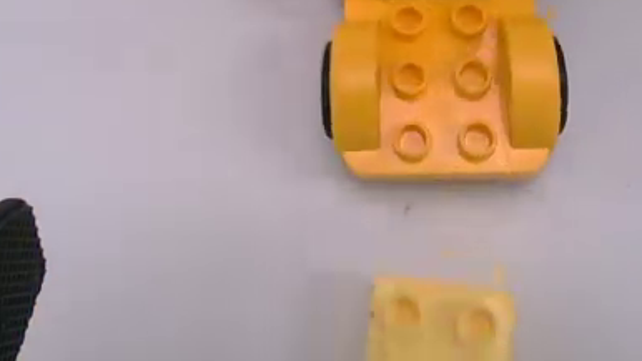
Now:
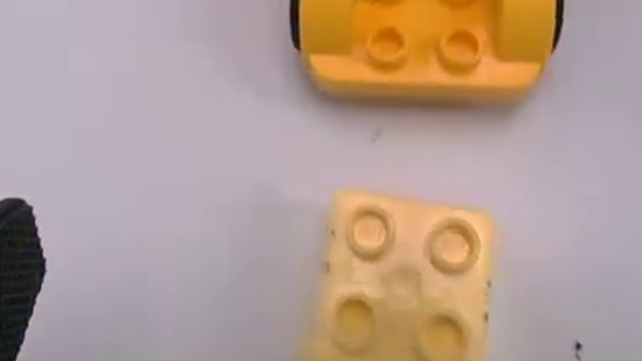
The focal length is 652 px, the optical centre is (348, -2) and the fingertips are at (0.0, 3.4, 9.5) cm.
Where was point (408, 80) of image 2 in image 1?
[432, 170]
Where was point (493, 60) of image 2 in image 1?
[507, 147]
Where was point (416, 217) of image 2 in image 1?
[446, 303]
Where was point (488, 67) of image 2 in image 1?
[503, 153]
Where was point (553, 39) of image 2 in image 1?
[559, 123]
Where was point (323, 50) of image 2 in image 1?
[354, 147]
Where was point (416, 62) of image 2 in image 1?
[439, 153]
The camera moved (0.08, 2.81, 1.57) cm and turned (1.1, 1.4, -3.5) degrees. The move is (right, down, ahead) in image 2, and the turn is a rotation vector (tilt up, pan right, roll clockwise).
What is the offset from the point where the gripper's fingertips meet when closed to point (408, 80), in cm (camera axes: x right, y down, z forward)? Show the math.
Same point in image 1: (432, 170)
Lens distortion: small
Without the rotation = (432, 170) rotated by (-1.1, -1.4, 3.5) degrees = (405, 187)
Parallax in y = 187 - 80 = 107 px
Pixels from centre = 187 - (-2) = 189 px
Depth = (focal length * move down - pixels from centre * move ahead) / parallax = (652 * 2.81 - 189 * 1.57) / 107 = (1832.12 - 296.73) / 107 = 1535.39 / 107 = 14.3 cm
Right of the camera = (x - centre x) * depth / focal length = (408 - 348) * 14.3 / 652 = 1.3 cm
Down from the camera = (y - centre y) * depth / focal length = (80 - (-2)) * 14.3 / 652 = 1.8 cm
From the fingertips = (right, down, depth) - fingertips = (1.3, 1.8, 14.3) - (0.0, 3.4, 9.5) = (1.3, -1.6, 4.8) cm
Between the fingers? no
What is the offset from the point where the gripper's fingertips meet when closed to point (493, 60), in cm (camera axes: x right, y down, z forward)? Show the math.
Same point in image 1: (507, 147)
Lens distortion: small
Without the rotation = (507, 147) rotated by (-1.1, -1.4, 3.5) degrees = (481, 168)
Parallax in y = 168 - 60 = 108 px
Pixels from centre = 168 - (-2) = 170 px
Depth = (focal length * move down - pixels from centre * move ahead) / parallax = (652 * 2.81 - 170 * 1.57) / 108 = (1832.12 - 266.9) / 108 = 1565.22 / 108 = 14.5 cm
Right of the camera = (x - centre x) * depth / focal length = (493 - 348) * 14.5 / 652 = 3.2 cm
Down from the camera = (y - centre y) * depth / focal length = (60 - (-2)) * 14.5 / 652 = 1.4 cm
From the fingertips = (right, down, depth) - fingertips = (3.2, 1.4, 14.5) - (0.0, 3.4, 9.5) = (3.2, -2.0, 5.0) cm
Between the fingers? no
